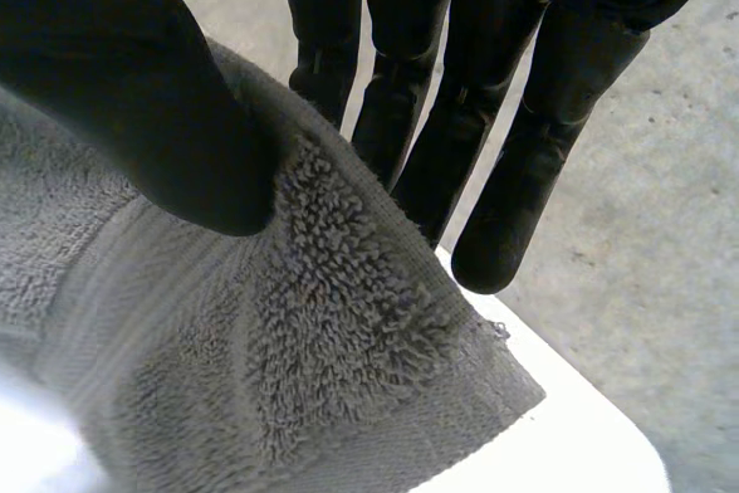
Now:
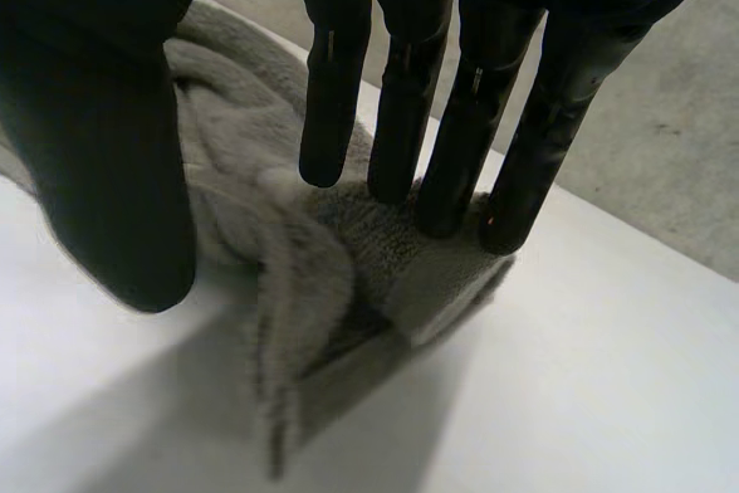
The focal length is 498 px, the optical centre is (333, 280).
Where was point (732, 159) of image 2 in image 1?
[633, 299]
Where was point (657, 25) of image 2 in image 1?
[590, 166]
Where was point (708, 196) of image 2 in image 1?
[608, 327]
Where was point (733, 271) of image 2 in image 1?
[618, 398]
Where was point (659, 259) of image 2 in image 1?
[553, 376]
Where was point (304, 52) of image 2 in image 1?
hidden
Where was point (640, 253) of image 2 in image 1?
[537, 367]
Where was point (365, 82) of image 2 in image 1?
hidden
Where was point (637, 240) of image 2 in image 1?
[540, 353]
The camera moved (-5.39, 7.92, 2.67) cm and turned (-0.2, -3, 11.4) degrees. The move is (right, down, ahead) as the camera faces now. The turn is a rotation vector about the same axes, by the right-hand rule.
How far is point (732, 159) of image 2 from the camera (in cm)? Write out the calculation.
Match in image 1: (633, 299)
Lens distortion: small
Corrected for the turn = (633, 299) rotated by (0.2, 3, -11.4) degrees = (667, 234)
Shift in y = 234 - 159 = 75 px
Pixels from centre = 234 - 280 = -46 px
Depth = (focal length · move down - pixels from centre · move ahead) / shift = (498 · 7.92 - (-46) · 2.67) / 75 = (3944.16 - (-122.82)) / 75 = 4066.98 / 75 = 54.2 cm
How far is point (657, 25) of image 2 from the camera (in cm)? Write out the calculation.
Match in image 1: (590, 166)
Lens distortion: small
Corrected for the turn = (590, 166) rotated by (0.2, 3, -11.4) degrees = (595, 108)
Shift in y = 108 - 25 = 83 px
Pixels from centre = 108 - 280 = -172 px
Depth = (focal length · move down - pixels from centre · move ahead) / shift = (498 · 7.92 - (-172) · 2.67) / 83 = (3944.16 - (-459.24)) / 83 = 4403.4 / 83 = 53.1 cm
